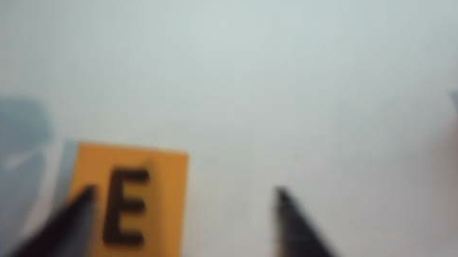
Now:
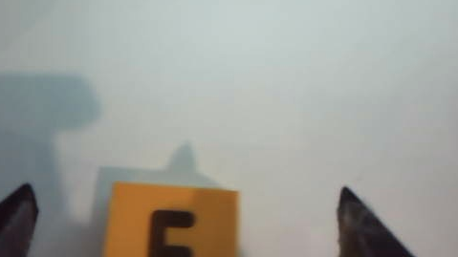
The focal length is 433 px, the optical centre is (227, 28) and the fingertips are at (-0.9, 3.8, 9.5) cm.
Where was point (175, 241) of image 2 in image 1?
[131, 195]
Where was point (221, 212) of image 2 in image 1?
[172, 172]
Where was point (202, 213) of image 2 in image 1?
[156, 173]
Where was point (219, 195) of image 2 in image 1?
[171, 158]
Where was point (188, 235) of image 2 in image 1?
[143, 191]
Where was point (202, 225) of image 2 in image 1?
[155, 183]
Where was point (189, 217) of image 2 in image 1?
[145, 176]
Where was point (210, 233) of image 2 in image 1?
[162, 190]
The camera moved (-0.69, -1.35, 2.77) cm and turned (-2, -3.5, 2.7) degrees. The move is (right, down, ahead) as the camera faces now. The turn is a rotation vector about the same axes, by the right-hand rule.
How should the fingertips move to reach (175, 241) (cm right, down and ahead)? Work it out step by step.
In image 1: (131, 195)
Lens distortion: small
With the camera's turn undone = (131, 195) rotated by (2, 3.5, -2.7) degrees = (167, 180)
Shift in y = 180 − 241 = -61 px
Pixels from centre = 180 − 28 = 152 px
Depth = (focal length × move down − pixels from centre × move ahead) / shift = (433 × (-1.35) − 152 × 2.77) / (-61) = (-584.55 − 421.04) / (-61) = -1005.59 / (-61) = 16.5 cm
Right of the camera = (x − centre x) × depth / focal length = (175 − 227) × 16.5 / 433 = -2.0 cm
Down from the camera = (y − centre y) × depth / focal length = (241 − 28) × 16.5 / 433 = 8.1 cm
From the fingertips = (right, down, depth) − fingertips = (-2.0, 8.1, 16.5) − (-0.9, 3.8, 9.5) = (-1.1, 4.3, 7.0) cm
Between the fingers? no
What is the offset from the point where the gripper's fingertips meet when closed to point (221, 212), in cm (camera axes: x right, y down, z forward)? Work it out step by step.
In image 1: (172, 172)
Lens distortion: small
With the camera's turn undone = (172, 172) rotated by (2, 3.5, -2.7) degrees = (206, 156)
Shift in y = 156 − 212 = -56 px
Pixels from centre = 156 − 28 = 128 px
Depth = (focal length × move down − pixels from centre × move ahead) / shift = (433 × (-1.35) − 128 × 2.77) / (-56) = (-584.55 − 354.56) / (-56) = -939.11 / (-56) = 16.8 cm
Right of the camera = (x − centre x) × depth / focal length = (221 − 227) × 16.8 / 433 = -0.2 cm
Down from the camera = (y − centre y) × depth / focal length = (212 − 28) × 16.8 / 433 = 7.1 cm
From the fingertips = (right, down, depth) − fingertips = (-0.2, 7.1, 16.8) − (-0.9, 3.8, 9.5) = (0.7, 3.3, 7.3) cm
Between the fingers? no
